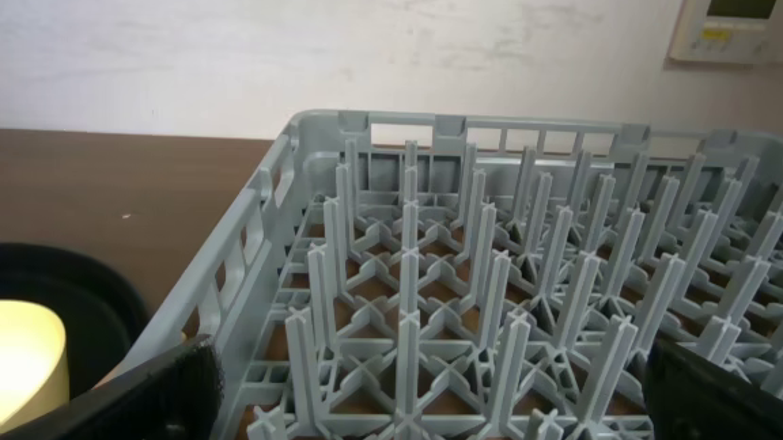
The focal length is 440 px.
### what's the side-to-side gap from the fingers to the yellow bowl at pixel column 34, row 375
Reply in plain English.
The horizontal offset in the image from the tool tip to the yellow bowl at pixel column 34, row 375 is 20.2 cm left.

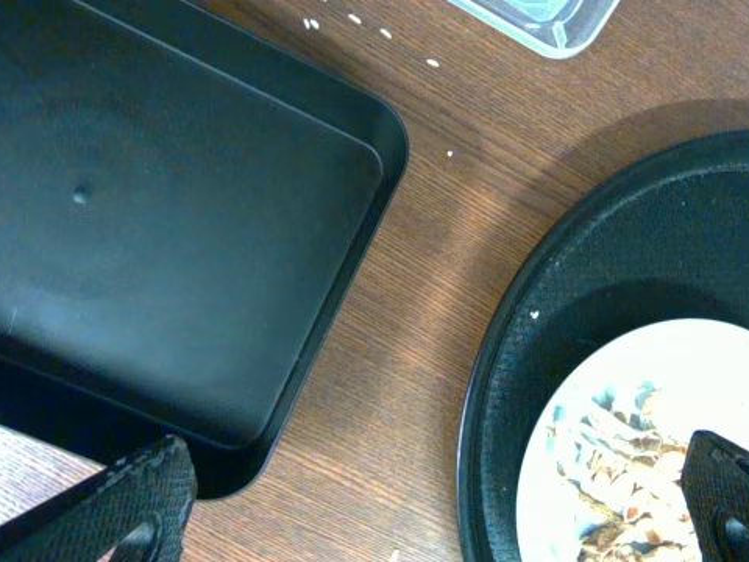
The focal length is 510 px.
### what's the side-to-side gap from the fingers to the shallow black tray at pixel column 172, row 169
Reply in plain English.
The horizontal offset in the image from the tool tip to the shallow black tray at pixel column 172, row 169 is 13.2 cm left.

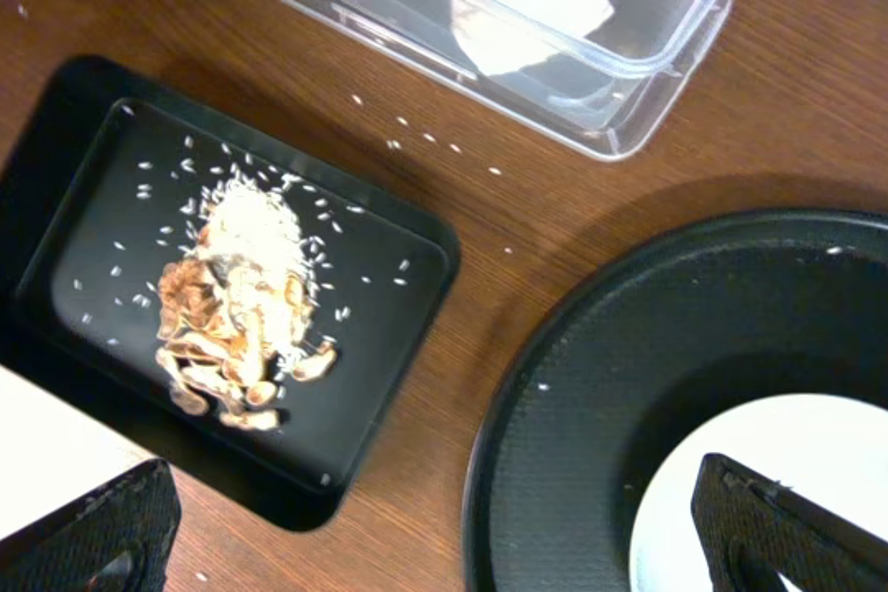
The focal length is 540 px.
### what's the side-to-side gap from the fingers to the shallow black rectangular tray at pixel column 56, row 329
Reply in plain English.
The horizontal offset in the image from the tool tip to the shallow black rectangular tray at pixel column 56, row 329 is 25.0 cm left.

